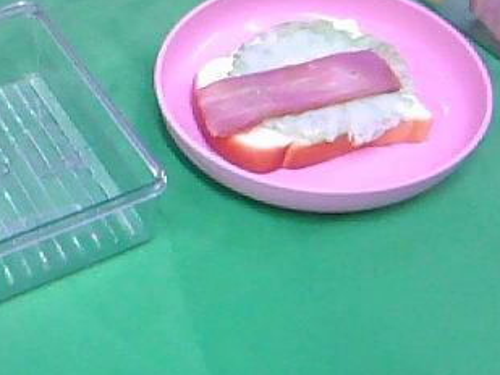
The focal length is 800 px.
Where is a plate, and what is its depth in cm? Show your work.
Location: (372, 176)
Edges: (157, 94), (491, 94)
Span in the image = 491 - 157 = 334 px
True span: about 20.7 cm
Distance = focal length * true span / span in the image = 800 * 20.7 / 334 = 49.6 cm
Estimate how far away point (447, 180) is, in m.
0.50
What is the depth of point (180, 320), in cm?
43.5
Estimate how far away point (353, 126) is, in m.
0.49
